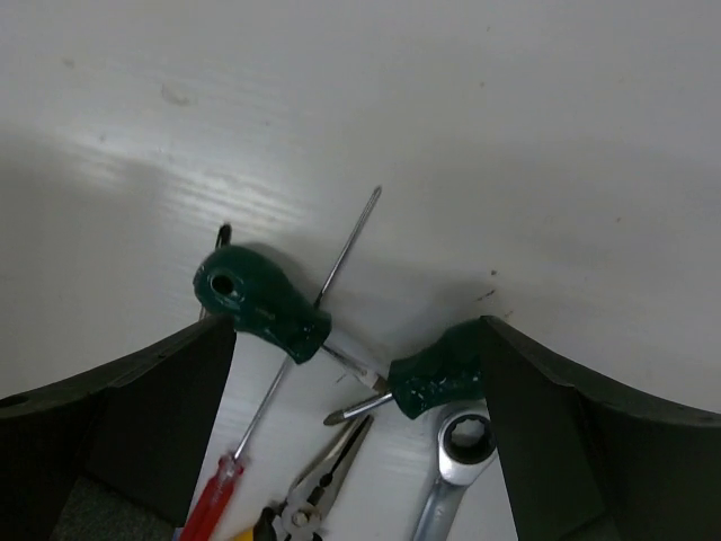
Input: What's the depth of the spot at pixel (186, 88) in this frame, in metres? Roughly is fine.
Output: Approximately 0.20 metres.
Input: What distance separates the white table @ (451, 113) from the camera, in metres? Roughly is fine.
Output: Approximately 0.20 metres.
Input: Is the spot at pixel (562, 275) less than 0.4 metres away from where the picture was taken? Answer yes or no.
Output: Yes.
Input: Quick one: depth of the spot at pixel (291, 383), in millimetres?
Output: Approximately 215 millimetres.
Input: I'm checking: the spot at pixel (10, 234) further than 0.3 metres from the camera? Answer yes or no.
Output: No.
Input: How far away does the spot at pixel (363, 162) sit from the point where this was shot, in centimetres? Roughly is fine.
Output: Approximately 20 centimetres.
